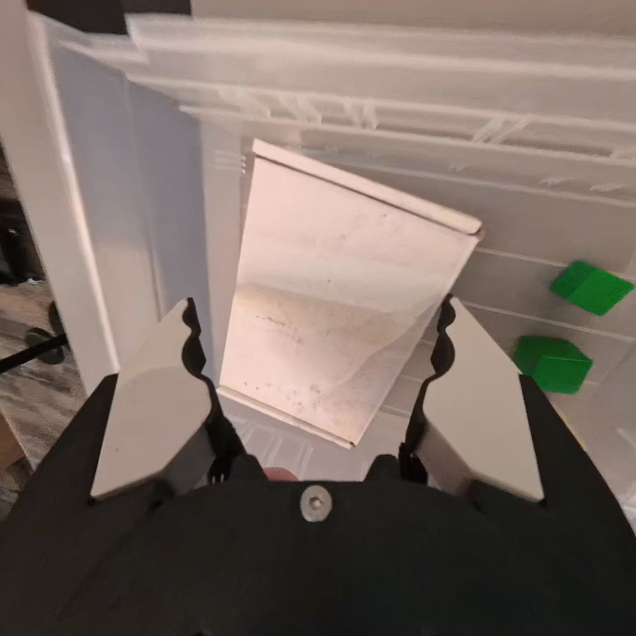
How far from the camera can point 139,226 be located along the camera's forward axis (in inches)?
8.60

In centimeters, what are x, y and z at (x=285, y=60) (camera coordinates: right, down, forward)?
(-0.9, -6.9, 7.1)

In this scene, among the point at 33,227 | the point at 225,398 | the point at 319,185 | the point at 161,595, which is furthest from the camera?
the point at 33,227

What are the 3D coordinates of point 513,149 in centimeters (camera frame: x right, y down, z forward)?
(7.5, -6.5, 10.3)

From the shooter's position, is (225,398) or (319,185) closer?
(319,185)

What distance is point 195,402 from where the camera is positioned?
2.87 inches

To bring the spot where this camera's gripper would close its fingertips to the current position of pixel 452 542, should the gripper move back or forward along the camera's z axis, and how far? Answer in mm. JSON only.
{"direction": "back", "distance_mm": 107}

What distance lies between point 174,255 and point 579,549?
0.258 meters

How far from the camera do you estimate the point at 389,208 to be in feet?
0.381

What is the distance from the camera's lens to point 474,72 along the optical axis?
0.203ft

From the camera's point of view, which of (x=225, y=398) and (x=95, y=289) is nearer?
(x=225, y=398)

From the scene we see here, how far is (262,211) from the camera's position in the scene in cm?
13.1

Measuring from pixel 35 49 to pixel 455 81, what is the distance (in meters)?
0.283

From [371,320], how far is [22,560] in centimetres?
12.9

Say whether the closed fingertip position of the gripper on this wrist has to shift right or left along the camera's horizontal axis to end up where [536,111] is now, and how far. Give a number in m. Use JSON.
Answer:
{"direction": "right", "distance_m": 0.061}

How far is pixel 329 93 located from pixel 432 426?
103mm

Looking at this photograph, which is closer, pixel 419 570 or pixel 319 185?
pixel 419 570

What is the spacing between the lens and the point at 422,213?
0.371 ft

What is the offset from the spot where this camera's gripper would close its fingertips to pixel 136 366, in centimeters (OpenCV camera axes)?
(-5.8, 3.1, -6.7)

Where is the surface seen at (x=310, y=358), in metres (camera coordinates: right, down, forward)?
(-0.005, 0.024, 0.160)

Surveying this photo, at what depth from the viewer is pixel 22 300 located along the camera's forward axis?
1.493m

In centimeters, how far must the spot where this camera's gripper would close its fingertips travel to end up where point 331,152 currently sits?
8.5

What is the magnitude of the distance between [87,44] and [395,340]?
0.528 ft

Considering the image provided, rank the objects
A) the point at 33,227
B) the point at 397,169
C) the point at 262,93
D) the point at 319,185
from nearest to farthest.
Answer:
the point at 262,93 → the point at 319,185 → the point at 397,169 → the point at 33,227

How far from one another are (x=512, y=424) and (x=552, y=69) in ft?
0.264

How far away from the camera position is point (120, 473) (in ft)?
0.188

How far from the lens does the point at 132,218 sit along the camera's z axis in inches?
8.56
